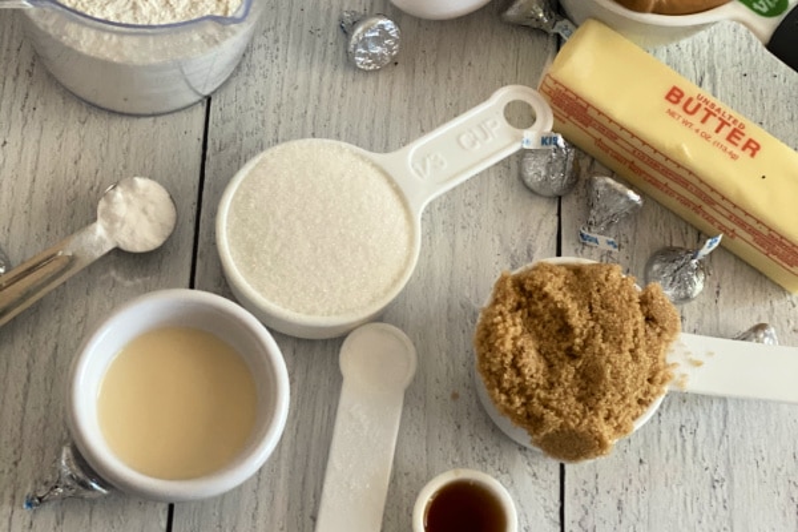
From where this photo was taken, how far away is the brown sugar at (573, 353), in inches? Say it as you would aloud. twenty-two inches
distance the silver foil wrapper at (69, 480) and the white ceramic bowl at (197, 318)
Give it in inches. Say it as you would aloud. three inches
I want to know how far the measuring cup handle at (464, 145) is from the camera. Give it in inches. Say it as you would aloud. twenty-three inches
